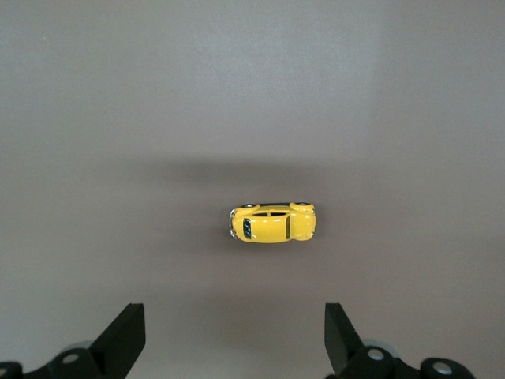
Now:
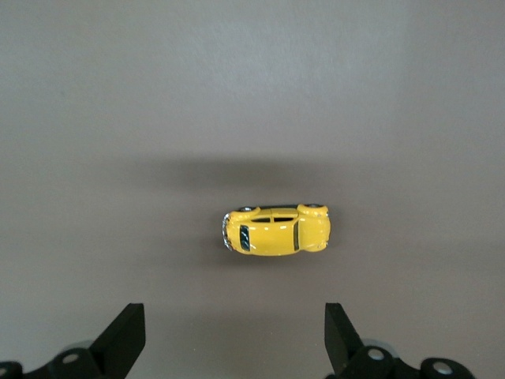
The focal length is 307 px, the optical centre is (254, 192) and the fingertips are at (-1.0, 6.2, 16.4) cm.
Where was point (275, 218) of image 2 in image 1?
[271, 213]
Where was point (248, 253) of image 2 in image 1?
[250, 241]
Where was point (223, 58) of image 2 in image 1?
[222, 67]
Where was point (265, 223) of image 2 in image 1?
[264, 216]
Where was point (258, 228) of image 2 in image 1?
[258, 221]
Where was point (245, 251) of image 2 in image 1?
[247, 239]
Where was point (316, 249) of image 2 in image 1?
[304, 239]
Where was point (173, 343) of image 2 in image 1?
[183, 318]
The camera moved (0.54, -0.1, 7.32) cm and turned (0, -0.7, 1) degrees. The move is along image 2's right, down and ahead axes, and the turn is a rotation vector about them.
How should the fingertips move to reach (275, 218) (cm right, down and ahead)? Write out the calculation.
Same point in image 1: (271, 213)
Lens distortion: small
With the camera's turn undone = (271, 213) rotated by (0, 0.7, -1) degrees = (275, 213)
Shift in y = 213 - 218 = -5 px, too small to triangulate
Estimated depth ≈ 30.2 cm
Right of the camera = (x - centre x) × depth / focal length = (275 - 254) × 30.2 / 307 = 2.1 cm
Down from the camera = (y - centre y) × depth / focal length = (218 - 192) × 30.2 / 307 = 2.6 cm
From the fingertips = (right, down, depth) - fingertips = (2.1, 2.6, 30.2) - (-1.0, 6.2, 16.4) = (3.1, -3.6, 13.8) cm
Between the fingers? no
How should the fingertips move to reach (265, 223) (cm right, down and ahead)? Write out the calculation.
Same point in image 1: (264, 216)
Lens distortion: small
With the camera's turn undone = (264, 216) rotated by (0, 0.7, -1) degrees = (268, 216)
Shift in y = 216 - 223 = -7 px, too small to triangulate
Estimated depth ≈ 29.3 cm
Right of the camera = (x - centre x) × depth / focal length = (265 - 254) × 29.3 / 307 = 1.0 cm
Down from the camera = (y - centre y) × depth / focal length = (223 - 192) × 29.3 / 307 = 3.0 cm
From the fingertips = (right, down, depth) - fingertips = (1.0, 3.0, 29.3) - (-1.0, 6.2, 16.4) = (2.0, -3.2, 12.9) cm
Between the fingers? no
